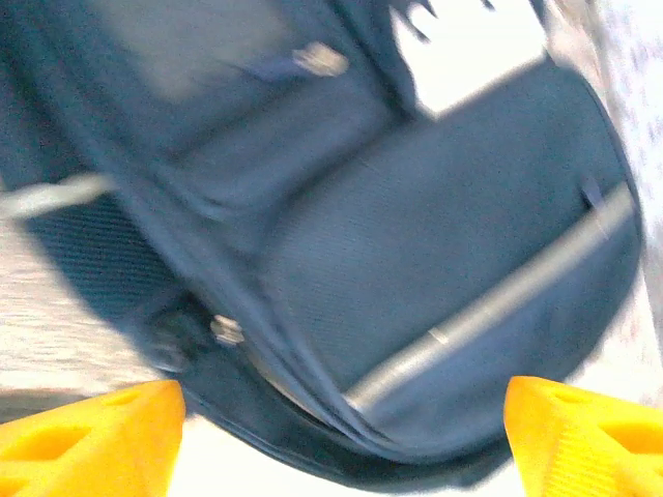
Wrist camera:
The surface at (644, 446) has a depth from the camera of 7.0 cm.
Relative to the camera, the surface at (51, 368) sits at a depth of 22.1 cm.
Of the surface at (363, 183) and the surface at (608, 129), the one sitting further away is the surface at (608, 129).
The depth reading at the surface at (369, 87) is 21.5 cm.
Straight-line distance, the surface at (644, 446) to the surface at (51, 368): 26.2 cm.
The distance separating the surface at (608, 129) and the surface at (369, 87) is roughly 16.9 cm.
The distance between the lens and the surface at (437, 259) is 21.7 cm.
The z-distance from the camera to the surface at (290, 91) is 20.8 cm.
